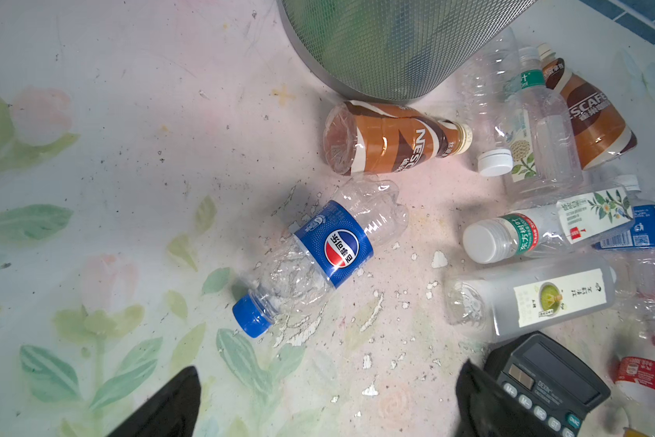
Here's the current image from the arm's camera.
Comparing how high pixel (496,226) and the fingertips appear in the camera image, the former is higher.
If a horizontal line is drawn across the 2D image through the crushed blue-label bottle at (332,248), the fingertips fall below it.
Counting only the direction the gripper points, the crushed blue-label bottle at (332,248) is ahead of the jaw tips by 10.8 centimeters.
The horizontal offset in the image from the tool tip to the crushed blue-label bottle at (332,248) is 0.6 centimeters right.
